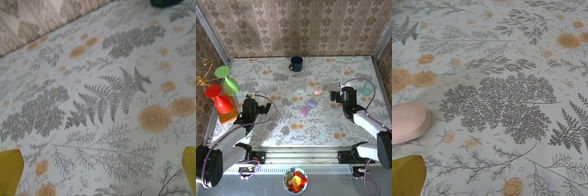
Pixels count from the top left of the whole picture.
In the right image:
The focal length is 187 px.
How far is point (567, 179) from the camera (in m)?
0.202
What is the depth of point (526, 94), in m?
0.259
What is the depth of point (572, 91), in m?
0.267
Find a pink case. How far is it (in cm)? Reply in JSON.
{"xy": [399, 122], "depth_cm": 19.8}
